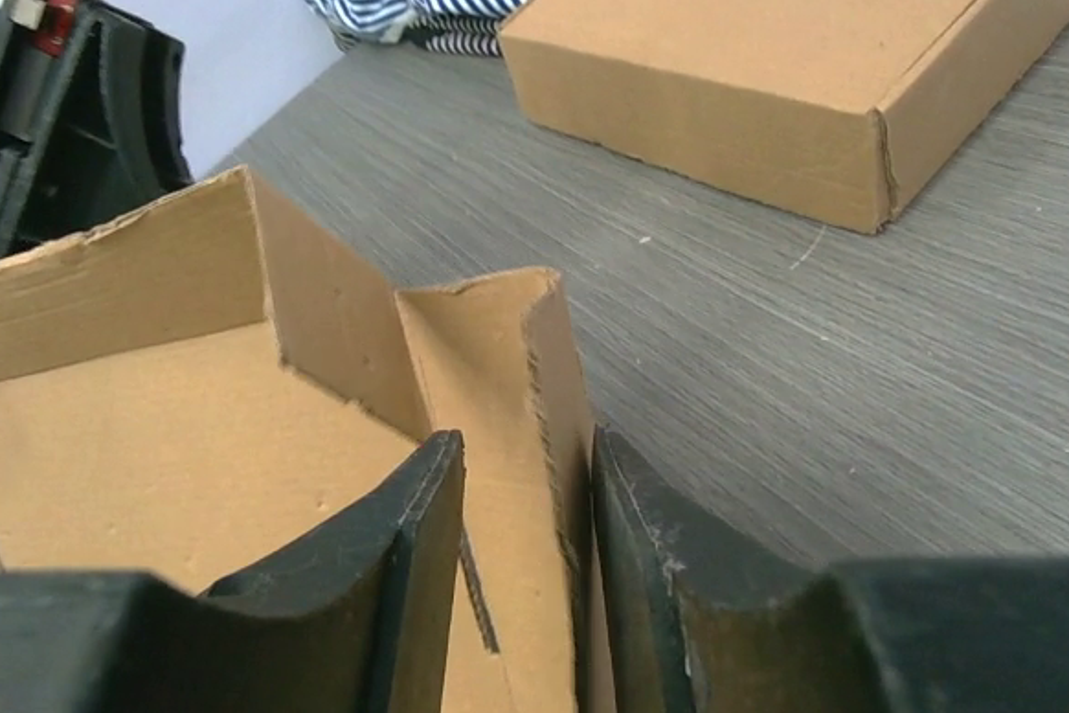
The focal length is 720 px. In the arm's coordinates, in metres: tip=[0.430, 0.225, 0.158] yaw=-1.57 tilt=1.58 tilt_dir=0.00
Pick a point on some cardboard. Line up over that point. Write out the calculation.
Cardboard: at (792, 56)
Spot straight below the gripper: (679, 651)
Error right in the picture ≈ 0.095 m
Error up in the picture ≈ 0.214 m
Picture right, in the arm's axes = (cos(yaw), sin(yaw)) = (cos(-1.57), sin(-1.57)) = (0.001, -1.000)
Picture up, in the arm's axes = (-sin(yaw), cos(yaw)) = (1.000, 0.001)
Move = error right × picture right + error up × picture up = 0.095 × (0.001, -1.000) + 0.214 × (1.000, 0.001) = (0.214, -0.095) m
Target = tip + move = (0.430, 0.225) + (0.214, -0.095) = (0.644, 0.130) m
Length of the move = √(0.214² + (-0.095)²) = 0.234 m
Lined up before the move (within 0.02 m)? 0.234 ≥ 0.02, so no
